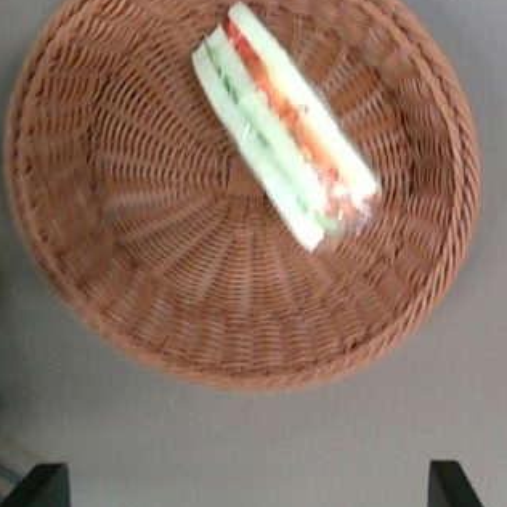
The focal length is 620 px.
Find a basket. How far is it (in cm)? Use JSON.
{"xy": [124, 230], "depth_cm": 44.5}
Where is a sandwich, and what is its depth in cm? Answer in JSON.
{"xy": [283, 125], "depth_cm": 33.5}
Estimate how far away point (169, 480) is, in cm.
56.2
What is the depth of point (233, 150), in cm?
41.4
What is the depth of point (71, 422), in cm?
53.3
